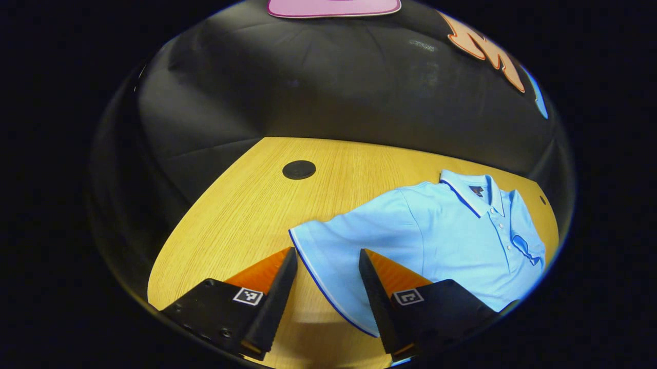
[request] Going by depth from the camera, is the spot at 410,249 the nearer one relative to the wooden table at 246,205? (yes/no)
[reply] yes
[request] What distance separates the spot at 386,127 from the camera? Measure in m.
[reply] 0.308 m
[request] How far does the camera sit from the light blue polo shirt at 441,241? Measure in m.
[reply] 0.146 m
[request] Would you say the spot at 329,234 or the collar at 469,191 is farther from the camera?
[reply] the collar at 469,191
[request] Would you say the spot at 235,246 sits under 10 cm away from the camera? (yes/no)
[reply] no
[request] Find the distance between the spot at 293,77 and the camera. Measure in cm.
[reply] 24.1 cm
